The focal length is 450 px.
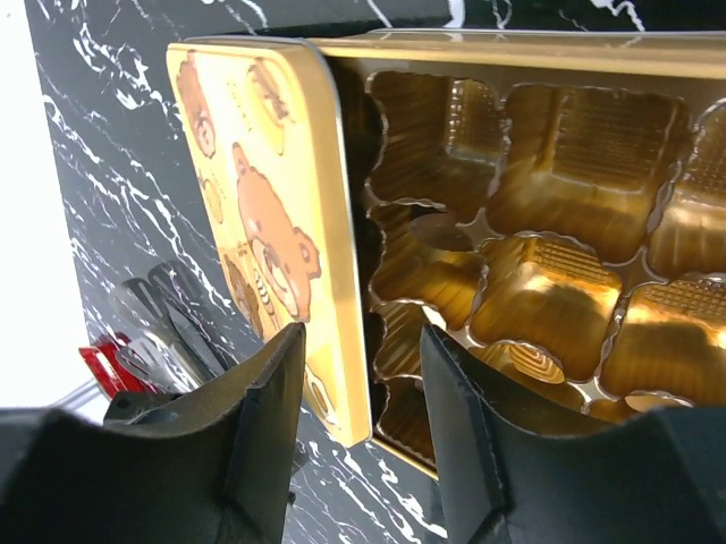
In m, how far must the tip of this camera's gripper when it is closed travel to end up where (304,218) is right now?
0.046

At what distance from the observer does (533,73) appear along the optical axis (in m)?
0.103

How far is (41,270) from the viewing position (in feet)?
2.037

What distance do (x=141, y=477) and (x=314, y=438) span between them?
374 mm

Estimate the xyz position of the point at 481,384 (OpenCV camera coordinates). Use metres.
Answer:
(0.023, 0.022, 0.091)

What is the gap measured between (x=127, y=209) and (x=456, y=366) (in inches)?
16.29

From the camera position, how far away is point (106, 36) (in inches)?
12.13

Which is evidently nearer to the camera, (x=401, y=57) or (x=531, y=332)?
(x=401, y=57)

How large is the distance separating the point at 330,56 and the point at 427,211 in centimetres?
6.1

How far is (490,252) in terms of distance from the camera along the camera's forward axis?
0.145m

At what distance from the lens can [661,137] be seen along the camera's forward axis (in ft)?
0.446

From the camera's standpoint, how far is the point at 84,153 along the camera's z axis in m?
0.422

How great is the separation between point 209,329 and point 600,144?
0.381 metres

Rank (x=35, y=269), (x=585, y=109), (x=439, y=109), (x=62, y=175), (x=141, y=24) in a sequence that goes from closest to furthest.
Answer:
(x=585, y=109) < (x=439, y=109) < (x=141, y=24) < (x=62, y=175) < (x=35, y=269)

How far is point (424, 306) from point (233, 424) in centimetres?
11.9

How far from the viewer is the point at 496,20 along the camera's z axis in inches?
6.10

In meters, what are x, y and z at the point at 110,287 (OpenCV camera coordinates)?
(-0.330, 0.013, 0.565)

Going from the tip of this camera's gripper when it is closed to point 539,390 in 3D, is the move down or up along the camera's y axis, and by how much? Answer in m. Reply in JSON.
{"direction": "down", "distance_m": 0.026}

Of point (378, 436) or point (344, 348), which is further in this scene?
point (378, 436)

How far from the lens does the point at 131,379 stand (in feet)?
2.206

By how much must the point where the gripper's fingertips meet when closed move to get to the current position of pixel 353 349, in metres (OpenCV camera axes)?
(-0.004, 0.011, 0.035)

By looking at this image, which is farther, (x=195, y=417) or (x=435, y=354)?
(x=435, y=354)

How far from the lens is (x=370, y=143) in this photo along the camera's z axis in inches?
5.91

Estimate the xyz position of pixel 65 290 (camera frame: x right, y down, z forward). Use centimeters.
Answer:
(-47.2, 2.2, 68.6)

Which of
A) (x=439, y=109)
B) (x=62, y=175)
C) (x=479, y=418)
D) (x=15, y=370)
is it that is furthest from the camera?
(x=15, y=370)

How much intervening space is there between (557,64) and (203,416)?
0.102 m

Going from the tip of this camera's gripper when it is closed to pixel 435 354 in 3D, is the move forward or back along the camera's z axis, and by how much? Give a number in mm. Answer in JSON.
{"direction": "back", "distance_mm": 31}
